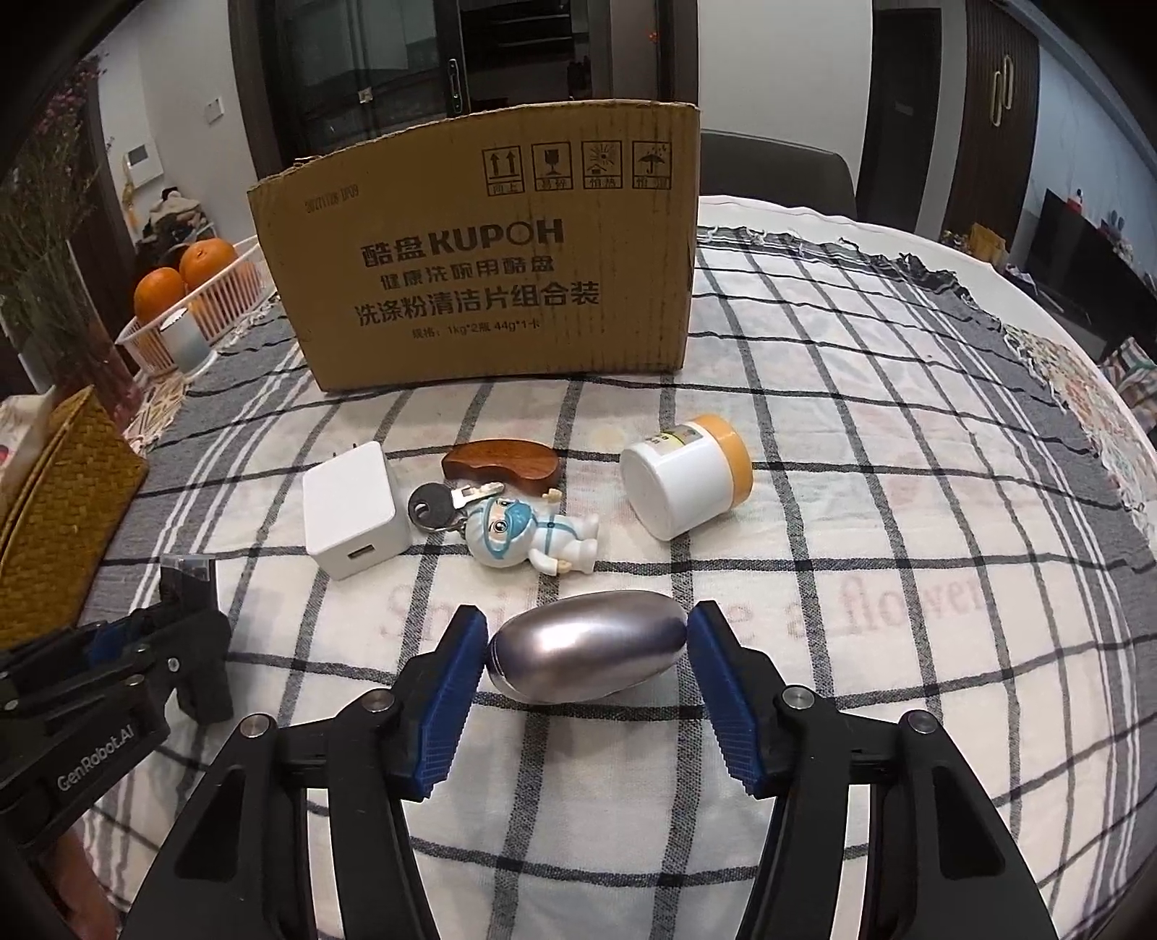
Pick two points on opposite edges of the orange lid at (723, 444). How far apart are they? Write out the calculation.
Physical span ≈ 3.5 cm
Opposite edges: (710, 414), (748, 496)
Apparent span = √((748 − 710)² + (496 − 414)²) = 90 px
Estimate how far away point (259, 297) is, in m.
0.411
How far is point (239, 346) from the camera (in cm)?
33.1
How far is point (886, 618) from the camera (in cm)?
14.9
